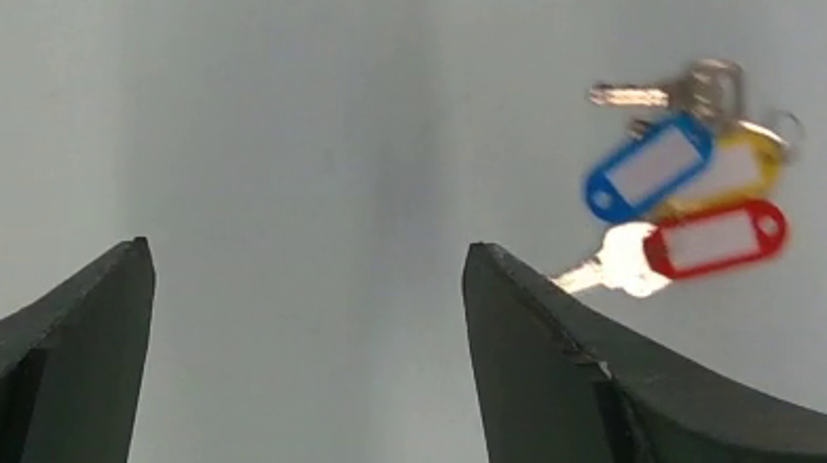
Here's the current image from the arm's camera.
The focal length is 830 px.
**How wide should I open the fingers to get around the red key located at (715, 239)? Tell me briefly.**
roughly 2.2 centimetres

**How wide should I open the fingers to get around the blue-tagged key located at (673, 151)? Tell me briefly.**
roughly 2.2 centimetres

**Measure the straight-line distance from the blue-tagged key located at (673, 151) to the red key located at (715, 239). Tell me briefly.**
Roughly 3.5 centimetres.

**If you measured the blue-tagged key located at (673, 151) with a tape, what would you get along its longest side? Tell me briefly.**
Approximately 4.8 centimetres.

